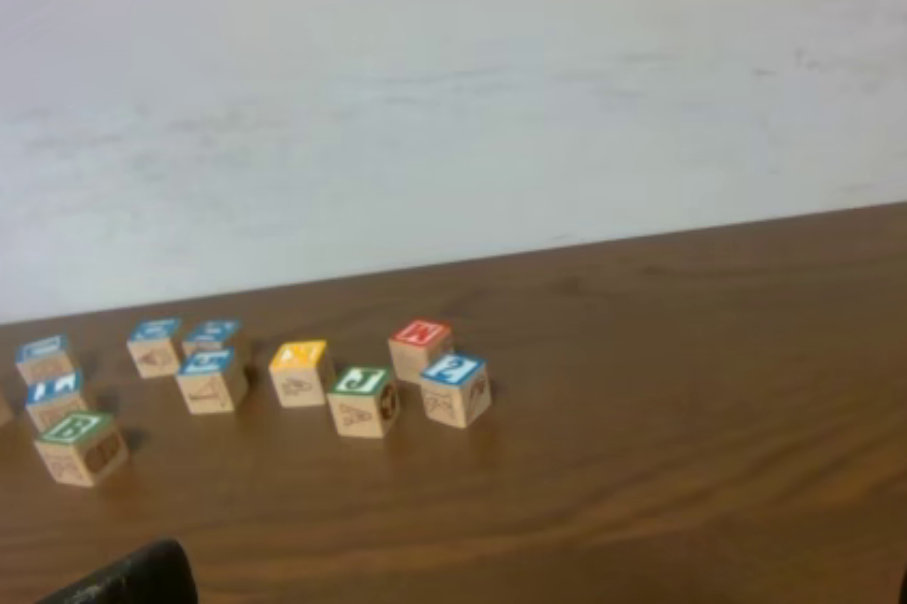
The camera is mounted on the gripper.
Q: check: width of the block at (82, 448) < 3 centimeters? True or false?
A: false
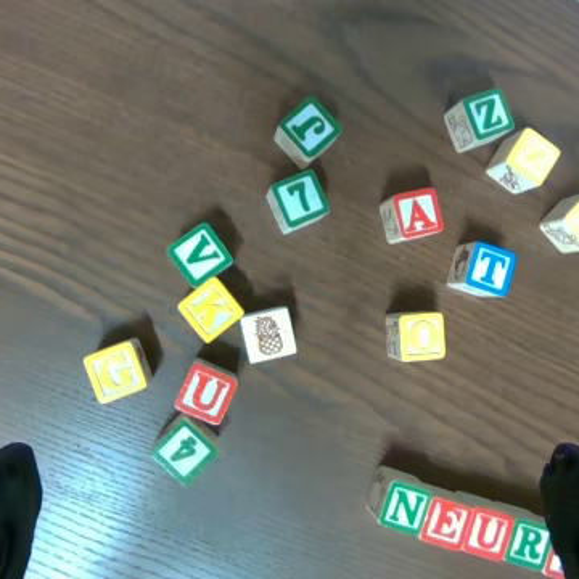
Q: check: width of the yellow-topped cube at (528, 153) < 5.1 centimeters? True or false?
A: true
